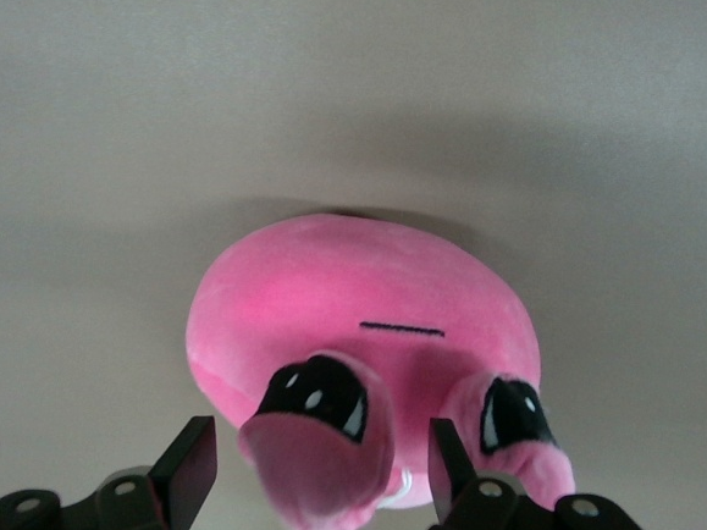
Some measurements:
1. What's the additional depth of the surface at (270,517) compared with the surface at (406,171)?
95 millimeters
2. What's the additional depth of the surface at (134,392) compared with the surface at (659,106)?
61 millimeters
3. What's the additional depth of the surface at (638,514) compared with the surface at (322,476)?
259 millimeters
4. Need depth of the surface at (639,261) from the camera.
314 millimeters
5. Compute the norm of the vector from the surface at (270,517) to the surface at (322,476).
298 millimeters
